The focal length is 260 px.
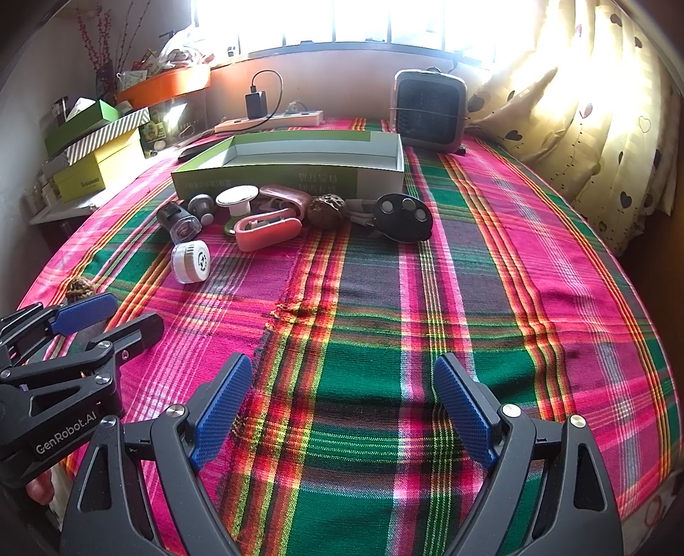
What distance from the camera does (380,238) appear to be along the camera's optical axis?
19.0cm

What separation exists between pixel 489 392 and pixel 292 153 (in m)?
0.358

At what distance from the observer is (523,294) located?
150 mm

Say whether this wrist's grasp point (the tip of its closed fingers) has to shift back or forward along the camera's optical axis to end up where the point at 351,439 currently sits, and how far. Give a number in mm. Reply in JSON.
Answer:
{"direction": "back", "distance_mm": 34}

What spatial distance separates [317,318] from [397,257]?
0.239 ft

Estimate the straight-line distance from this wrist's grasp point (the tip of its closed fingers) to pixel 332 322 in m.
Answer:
0.021

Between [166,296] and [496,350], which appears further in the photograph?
[166,296]

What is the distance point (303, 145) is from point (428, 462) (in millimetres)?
366

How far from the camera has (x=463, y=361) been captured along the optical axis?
0.119 metres

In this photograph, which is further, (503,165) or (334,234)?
(503,165)

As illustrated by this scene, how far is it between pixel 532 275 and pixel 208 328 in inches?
8.90

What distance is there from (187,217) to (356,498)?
0.711ft

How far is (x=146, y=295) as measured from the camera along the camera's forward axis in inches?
5.97

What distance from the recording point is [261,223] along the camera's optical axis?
0.185m

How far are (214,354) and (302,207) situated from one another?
0.124m

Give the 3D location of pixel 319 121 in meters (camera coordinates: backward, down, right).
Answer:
(-0.491, -0.360, -0.046)

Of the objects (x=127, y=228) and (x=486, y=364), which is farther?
(x=127, y=228)

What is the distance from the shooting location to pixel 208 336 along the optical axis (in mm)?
130

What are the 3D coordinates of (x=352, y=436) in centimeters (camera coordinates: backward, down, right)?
(-9.6, 6.1, 0.5)

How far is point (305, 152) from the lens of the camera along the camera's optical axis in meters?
0.327

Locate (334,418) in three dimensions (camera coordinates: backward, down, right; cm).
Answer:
(-10.2, 5.6, -0.3)

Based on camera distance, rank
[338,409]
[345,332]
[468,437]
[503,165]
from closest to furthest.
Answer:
[468,437] → [338,409] → [345,332] → [503,165]

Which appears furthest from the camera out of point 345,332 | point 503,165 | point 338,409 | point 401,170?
point 503,165

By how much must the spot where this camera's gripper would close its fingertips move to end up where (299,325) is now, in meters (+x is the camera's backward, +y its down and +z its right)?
(-0.008, -0.016, -0.023)

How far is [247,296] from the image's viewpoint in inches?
5.98

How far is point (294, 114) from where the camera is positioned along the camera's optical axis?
49.3 centimetres

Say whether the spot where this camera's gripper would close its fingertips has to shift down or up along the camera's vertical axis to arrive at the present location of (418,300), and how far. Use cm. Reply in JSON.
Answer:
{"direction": "up", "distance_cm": 2.9}
